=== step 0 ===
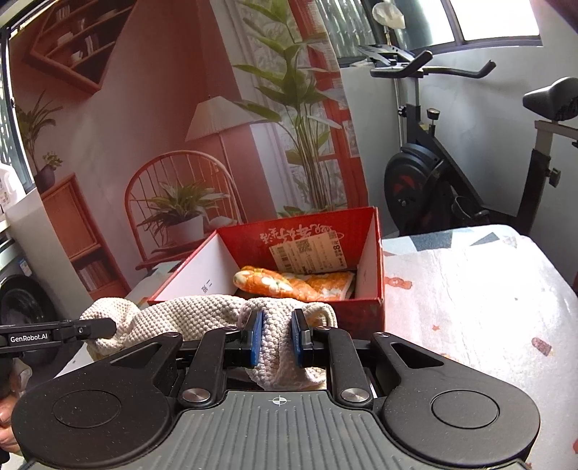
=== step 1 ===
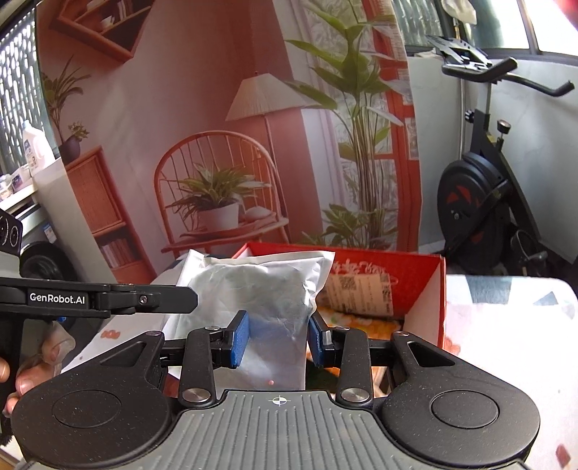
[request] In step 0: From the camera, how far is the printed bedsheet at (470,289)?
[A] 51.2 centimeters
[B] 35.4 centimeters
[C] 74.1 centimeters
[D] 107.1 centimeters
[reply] B
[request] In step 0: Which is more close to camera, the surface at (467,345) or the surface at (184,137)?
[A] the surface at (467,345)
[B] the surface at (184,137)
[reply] A
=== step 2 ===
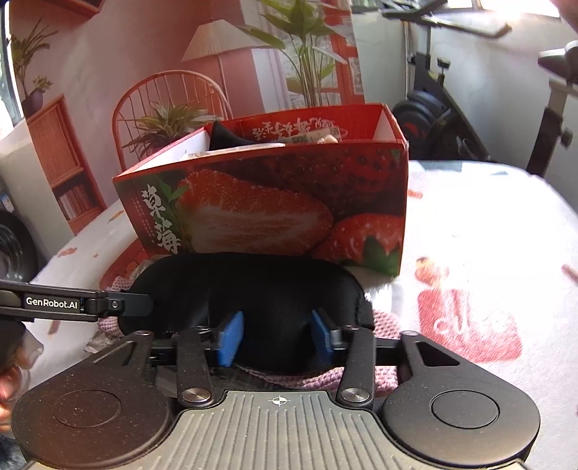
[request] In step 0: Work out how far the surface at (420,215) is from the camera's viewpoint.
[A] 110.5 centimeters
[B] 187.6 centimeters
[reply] A
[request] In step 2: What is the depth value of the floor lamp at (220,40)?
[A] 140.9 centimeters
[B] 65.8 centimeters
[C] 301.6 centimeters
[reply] B
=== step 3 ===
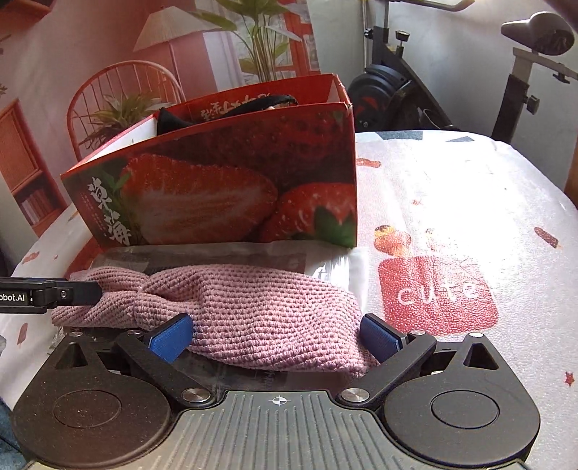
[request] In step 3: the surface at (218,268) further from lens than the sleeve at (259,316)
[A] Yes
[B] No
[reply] A
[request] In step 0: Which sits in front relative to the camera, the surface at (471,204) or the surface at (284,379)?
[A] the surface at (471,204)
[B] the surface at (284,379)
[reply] B
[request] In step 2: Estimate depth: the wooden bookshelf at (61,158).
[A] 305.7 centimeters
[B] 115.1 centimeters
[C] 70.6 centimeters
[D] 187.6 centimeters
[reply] C
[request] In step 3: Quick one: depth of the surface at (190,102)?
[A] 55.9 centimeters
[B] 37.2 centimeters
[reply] B
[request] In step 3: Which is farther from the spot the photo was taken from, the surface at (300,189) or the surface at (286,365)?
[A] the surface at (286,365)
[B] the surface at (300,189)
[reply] B
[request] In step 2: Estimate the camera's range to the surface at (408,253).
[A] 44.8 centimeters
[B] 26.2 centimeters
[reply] B
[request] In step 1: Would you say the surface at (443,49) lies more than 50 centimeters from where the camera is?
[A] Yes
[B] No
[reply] A
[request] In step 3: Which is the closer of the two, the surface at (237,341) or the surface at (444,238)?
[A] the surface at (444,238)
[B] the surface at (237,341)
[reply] B
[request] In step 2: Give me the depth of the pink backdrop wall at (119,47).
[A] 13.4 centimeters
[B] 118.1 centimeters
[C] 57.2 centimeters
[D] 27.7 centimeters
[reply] C
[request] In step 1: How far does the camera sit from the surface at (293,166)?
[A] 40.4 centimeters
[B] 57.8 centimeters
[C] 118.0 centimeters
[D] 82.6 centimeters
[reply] D
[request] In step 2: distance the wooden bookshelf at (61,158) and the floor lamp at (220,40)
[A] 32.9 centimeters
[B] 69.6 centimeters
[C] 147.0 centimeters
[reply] B
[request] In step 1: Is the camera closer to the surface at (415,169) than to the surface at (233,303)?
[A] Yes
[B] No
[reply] B
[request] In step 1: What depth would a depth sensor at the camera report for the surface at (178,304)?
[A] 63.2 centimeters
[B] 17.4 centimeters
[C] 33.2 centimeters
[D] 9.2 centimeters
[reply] B
